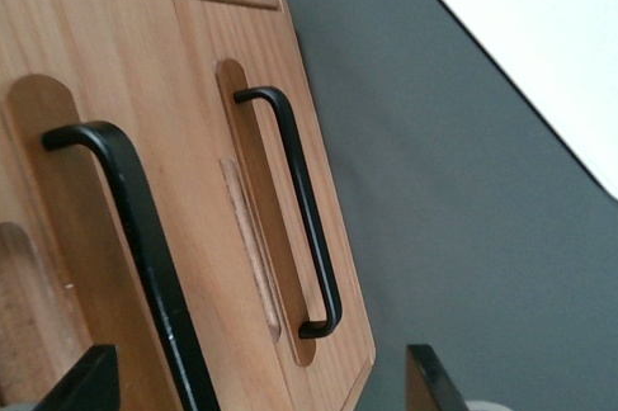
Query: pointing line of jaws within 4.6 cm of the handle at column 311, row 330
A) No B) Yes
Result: A
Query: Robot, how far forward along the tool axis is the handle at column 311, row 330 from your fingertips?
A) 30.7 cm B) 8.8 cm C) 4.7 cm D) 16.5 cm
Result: D
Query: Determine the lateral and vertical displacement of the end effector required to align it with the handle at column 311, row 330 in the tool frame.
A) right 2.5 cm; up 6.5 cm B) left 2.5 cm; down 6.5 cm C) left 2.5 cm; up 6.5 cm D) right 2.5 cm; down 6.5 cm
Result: D
